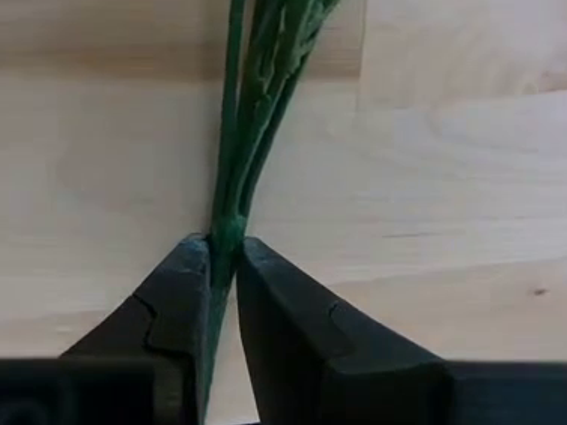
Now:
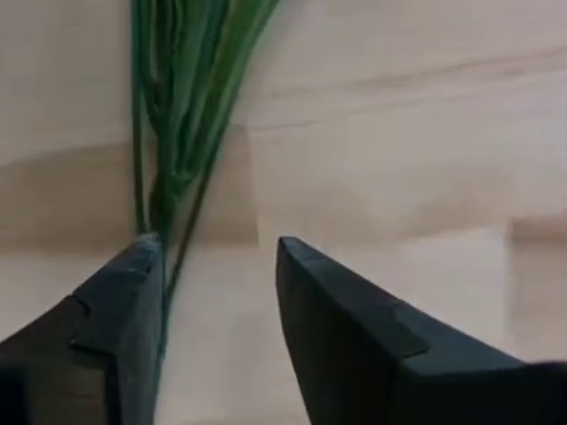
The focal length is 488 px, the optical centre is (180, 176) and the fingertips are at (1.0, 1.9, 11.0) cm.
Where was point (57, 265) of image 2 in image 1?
[91, 86]
